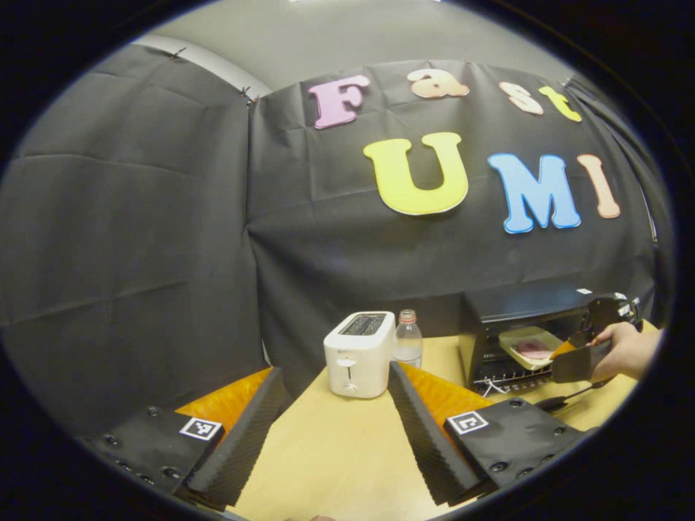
Along the camera's viewing axis, the white toaster at pixel (359, 354) is 44.1cm out.
Of the point at (166, 252) and the point at (462, 210), the one farther from the camera is the point at (462, 210).
From the camera's viewpoint, the closer of the point at (137, 204) and the point at (312, 335) is the point at (137, 204).
The distance from the camera to the point at (221, 380) is 60.6cm.
